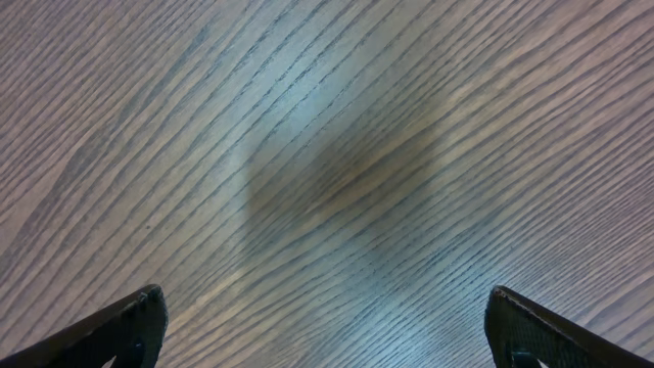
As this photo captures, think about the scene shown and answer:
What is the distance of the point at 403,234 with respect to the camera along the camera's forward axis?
204 millimetres

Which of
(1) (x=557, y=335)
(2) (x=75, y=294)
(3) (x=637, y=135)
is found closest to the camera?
(1) (x=557, y=335)

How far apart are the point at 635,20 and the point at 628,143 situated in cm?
6.7

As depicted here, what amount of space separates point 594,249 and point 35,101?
0.35 metres

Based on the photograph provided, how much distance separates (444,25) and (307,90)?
0.275ft

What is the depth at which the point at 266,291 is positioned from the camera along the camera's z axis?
0.21 metres

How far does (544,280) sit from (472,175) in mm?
84

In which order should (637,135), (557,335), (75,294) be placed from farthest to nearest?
1. (75,294)
2. (637,135)
3. (557,335)

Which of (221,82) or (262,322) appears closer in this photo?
(221,82)

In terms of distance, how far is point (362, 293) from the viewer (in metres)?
0.21

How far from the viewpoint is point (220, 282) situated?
213mm

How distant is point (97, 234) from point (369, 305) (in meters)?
0.18

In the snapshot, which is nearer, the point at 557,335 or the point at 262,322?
the point at 557,335

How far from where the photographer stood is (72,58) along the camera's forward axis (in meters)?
0.19

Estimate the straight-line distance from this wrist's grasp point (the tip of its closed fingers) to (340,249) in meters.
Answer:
0.11

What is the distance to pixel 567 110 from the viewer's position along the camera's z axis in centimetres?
18.8

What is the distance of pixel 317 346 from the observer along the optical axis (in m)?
0.22

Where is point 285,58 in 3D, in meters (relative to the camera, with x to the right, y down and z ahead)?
(-0.022, -0.070, 0.188)

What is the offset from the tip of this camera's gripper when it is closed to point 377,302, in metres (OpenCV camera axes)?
(0.035, 0.042, 0.117)

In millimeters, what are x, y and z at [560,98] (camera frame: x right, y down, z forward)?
(135, -48, 187)

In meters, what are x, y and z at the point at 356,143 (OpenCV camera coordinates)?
(0.019, -0.023, 0.195)

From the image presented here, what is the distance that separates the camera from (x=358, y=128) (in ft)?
0.63

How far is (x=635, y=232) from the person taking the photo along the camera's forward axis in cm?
20.0

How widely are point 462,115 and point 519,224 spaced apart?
3.00 inches

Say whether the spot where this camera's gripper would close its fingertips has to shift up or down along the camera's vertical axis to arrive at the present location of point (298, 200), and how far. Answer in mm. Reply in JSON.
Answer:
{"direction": "up", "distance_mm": 24}

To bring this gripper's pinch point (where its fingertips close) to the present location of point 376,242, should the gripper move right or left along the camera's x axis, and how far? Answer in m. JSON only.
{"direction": "right", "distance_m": 0.033}

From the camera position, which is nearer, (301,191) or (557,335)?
(557,335)
